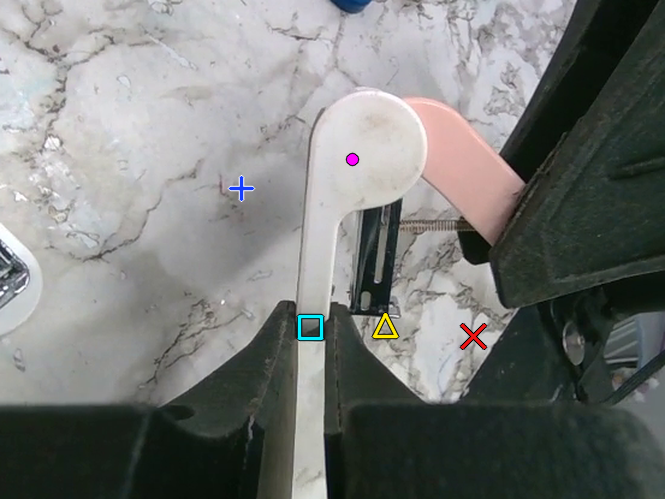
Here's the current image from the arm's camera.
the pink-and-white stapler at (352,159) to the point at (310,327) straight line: 0.040m.
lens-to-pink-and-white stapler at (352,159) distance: 0.117m.
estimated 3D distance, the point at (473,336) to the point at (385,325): 0.071m.
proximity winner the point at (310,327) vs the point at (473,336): The point at (310,327).
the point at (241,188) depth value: 0.195m.
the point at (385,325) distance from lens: 0.237m.
